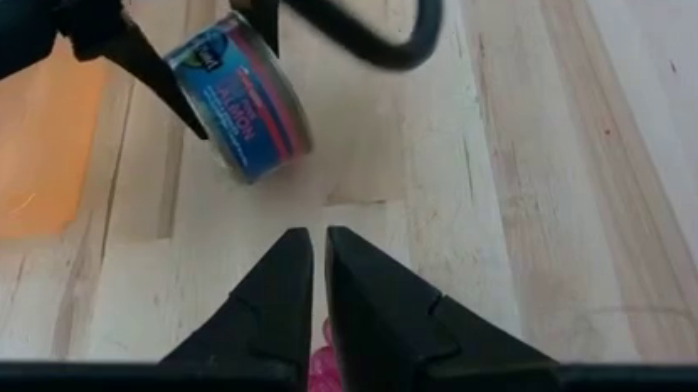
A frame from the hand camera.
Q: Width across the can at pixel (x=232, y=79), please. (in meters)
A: 0.043 m
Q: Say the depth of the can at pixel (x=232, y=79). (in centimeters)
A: 25.0 cm
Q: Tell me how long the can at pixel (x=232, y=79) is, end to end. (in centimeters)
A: 7.4 cm
